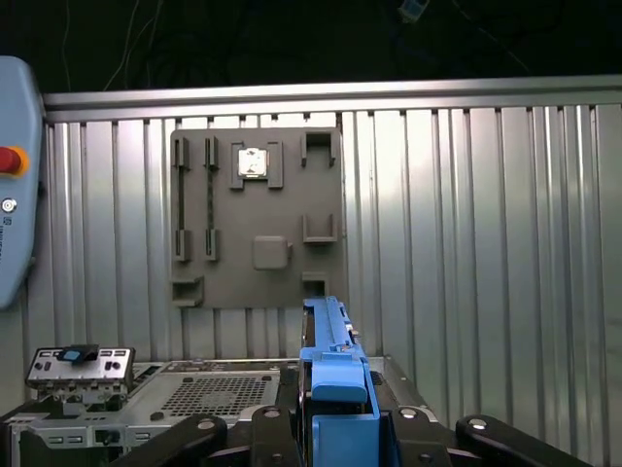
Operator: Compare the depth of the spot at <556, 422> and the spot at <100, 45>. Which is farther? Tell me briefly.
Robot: The spot at <100, 45>, it's more distant.
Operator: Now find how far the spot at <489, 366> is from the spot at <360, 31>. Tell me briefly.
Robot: That's roughly 1.22 metres.
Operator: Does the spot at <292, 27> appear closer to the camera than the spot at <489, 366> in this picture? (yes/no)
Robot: No
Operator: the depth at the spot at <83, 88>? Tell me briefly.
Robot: Close to 1.33 metres.
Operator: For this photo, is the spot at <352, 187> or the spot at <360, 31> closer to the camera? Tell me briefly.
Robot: I'd say the spot at <352, 187>.
